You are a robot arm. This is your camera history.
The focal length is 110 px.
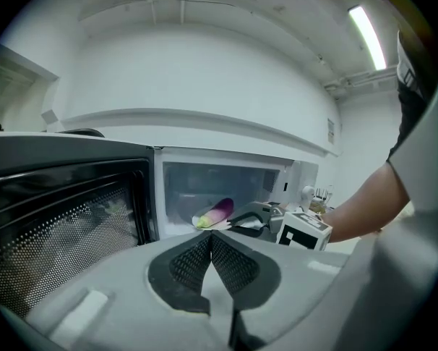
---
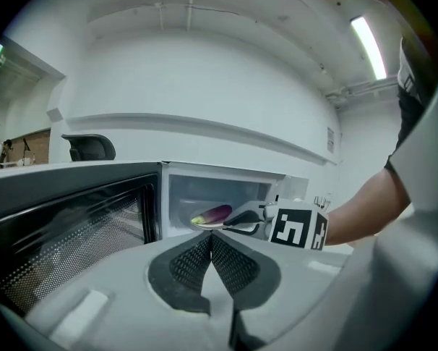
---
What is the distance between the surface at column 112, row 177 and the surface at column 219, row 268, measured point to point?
14.9 centimetres.
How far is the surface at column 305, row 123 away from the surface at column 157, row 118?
238.7 centimetres.
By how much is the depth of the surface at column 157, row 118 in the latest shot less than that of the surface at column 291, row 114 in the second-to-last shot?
28.1 centimetres.
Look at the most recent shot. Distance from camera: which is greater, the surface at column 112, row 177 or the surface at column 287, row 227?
The surface at column 287, row 227.
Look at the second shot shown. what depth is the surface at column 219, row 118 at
122.0 centimetres.
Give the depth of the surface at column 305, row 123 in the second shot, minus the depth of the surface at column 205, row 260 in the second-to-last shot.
150.7 centimetres.
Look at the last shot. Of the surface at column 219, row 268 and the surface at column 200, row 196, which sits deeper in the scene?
The surface at column 200, row 196.
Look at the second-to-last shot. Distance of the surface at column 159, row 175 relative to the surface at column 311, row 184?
39.3 centimetres.
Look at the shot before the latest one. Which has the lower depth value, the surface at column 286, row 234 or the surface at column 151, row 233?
The surface at column 286, row 234.
